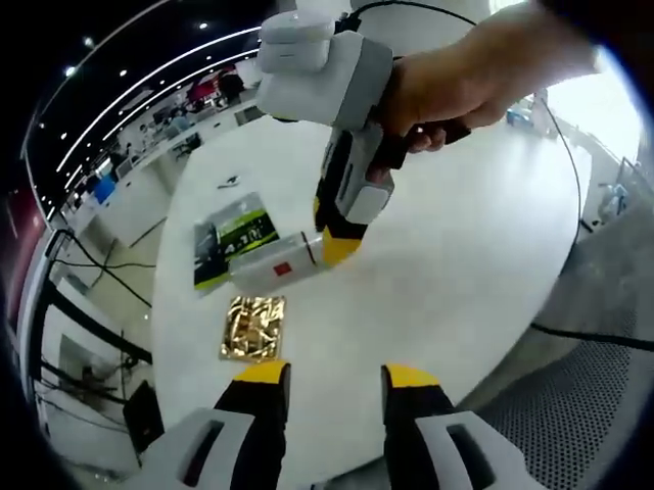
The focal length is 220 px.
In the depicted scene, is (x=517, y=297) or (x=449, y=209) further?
(x=449, y=209)

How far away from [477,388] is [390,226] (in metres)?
0.181

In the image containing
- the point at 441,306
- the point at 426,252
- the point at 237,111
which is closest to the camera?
the point at 441,306

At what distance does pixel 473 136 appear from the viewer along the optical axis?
0.391 meters

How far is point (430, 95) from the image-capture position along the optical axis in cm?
7.9

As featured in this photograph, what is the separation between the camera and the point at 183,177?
1.651 ft

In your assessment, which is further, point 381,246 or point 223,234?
point 223,234

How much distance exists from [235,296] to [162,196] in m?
2.956

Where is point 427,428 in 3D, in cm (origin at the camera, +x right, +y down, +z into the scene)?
(2.7, 4.9, 4.7)

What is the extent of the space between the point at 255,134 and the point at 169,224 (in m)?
0.447

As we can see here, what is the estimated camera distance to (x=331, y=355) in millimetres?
156

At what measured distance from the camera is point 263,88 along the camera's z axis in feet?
0.252

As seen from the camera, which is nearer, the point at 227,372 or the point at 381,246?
the point at 227,372

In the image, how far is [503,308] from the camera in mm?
150

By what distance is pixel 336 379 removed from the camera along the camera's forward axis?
145 mm

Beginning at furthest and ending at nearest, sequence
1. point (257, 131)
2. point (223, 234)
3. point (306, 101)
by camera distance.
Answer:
point (257, 131), point (223, 234), point (306, 101)

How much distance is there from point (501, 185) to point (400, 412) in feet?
1.193

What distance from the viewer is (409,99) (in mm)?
85

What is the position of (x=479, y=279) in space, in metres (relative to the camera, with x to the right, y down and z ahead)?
(0.135, 0.012, 0.173)

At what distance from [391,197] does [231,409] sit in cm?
26.7

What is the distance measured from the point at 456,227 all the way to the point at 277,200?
9.42 inches

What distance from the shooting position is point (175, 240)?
290 millimetres

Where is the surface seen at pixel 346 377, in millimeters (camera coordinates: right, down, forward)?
(7, 81, 145)
